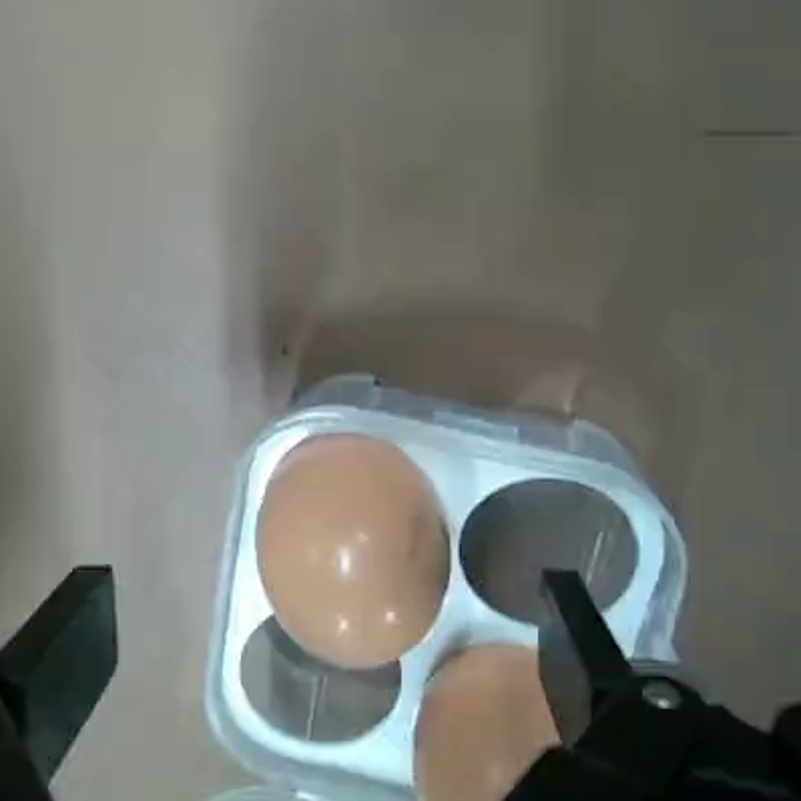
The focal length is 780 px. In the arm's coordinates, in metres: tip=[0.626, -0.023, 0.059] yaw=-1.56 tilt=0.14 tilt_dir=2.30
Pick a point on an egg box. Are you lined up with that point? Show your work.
Egg box: at (537, 472)
Spot straight below the gripper: (331, 586)
Error right in the picture ≈ 0.041 m
Error up in the picture ≈ 0.018 m
Picture right, in the arm's axes = (cos(yaw), sin(yaw)) = (cos(-1.56), sin(-1.56)) = (0.011, -1.000)
Picture up, in the arm's axes = (-sin(yaw), cos(yaw)) = (1.000, 0.011)
Move = error right * picture right + error up * picture up = 0.041 * (0.011, -1.000) + 0.018 * (1.000, 0.011) = (0.018, -0.041) m
New position = tip + move = (0.626, -0.023) + (0.018, -0.041) = (0.644, -0.064) m
Length of the move = sqrt(0.018^2 + (-0.041)^2) = 0.045 m
Lined up (within 0.02 m)? 0.045 >= 0.02, so no
